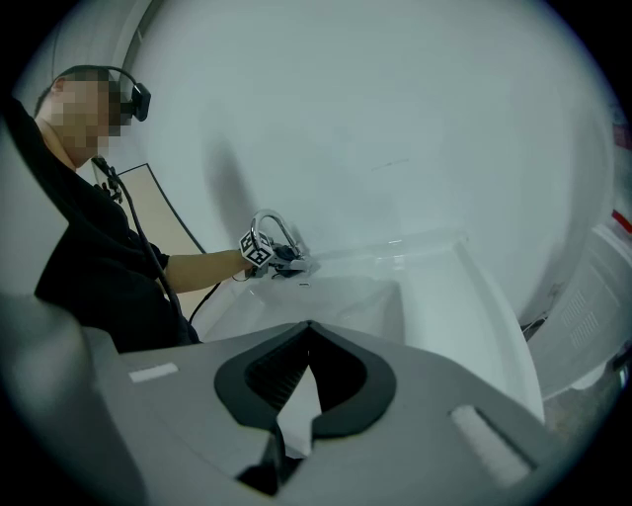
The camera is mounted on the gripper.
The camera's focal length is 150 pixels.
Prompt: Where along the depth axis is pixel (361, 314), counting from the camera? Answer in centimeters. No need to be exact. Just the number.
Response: 43

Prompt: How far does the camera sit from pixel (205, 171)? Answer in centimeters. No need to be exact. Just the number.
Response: 52

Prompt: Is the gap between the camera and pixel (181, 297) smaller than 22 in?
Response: No

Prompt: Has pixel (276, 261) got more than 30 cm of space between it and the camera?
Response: Yes

